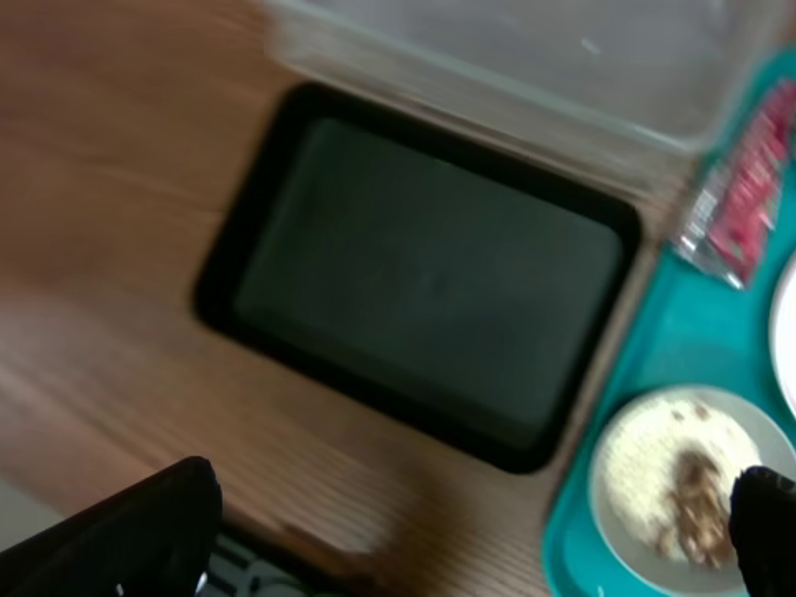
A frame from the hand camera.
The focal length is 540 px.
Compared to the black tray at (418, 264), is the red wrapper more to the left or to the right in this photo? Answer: right
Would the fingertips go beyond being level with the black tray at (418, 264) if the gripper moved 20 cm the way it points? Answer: nope
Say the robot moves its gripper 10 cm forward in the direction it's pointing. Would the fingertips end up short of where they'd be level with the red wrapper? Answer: yep
